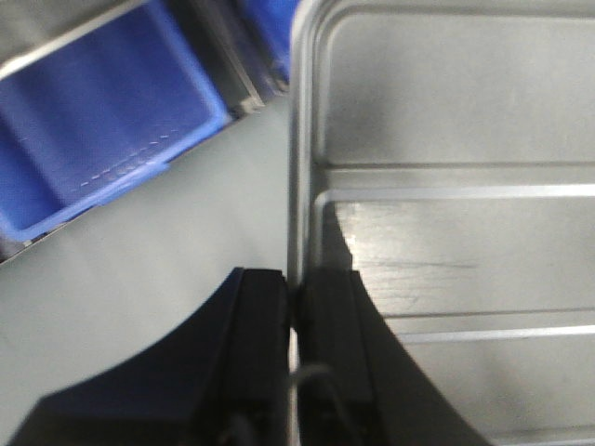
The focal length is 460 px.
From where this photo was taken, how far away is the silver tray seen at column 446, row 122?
4.8in, roughly.
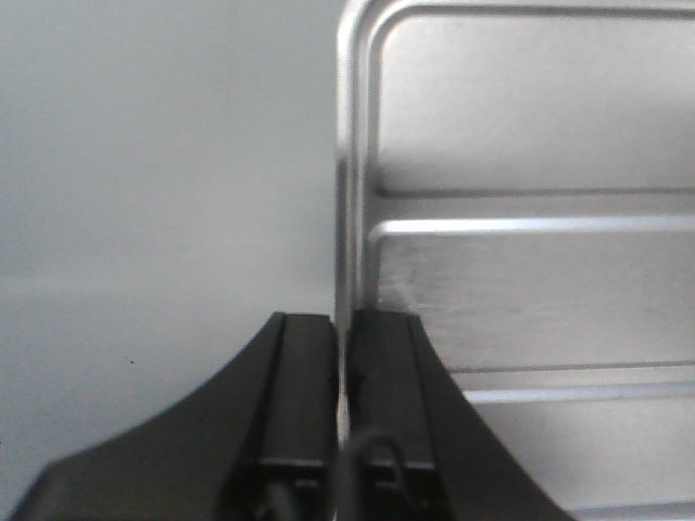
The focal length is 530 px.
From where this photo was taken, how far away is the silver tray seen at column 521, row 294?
5.0in, roughly.
